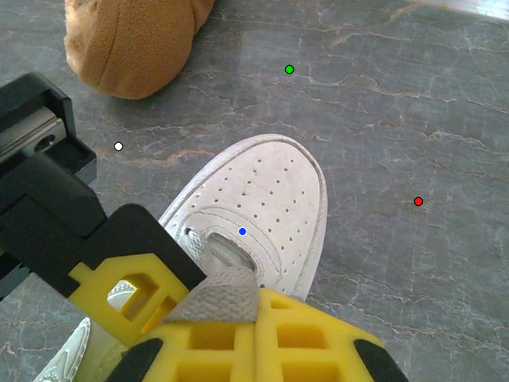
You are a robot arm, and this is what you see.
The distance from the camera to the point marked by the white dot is 287 millimetres.
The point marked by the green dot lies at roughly 304 millimetres from the camera.
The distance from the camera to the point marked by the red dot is 225 millimetres.
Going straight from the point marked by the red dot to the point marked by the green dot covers 171 millimetres.
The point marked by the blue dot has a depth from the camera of 143 millimetres.
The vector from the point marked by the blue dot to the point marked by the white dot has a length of 197 millimetres.
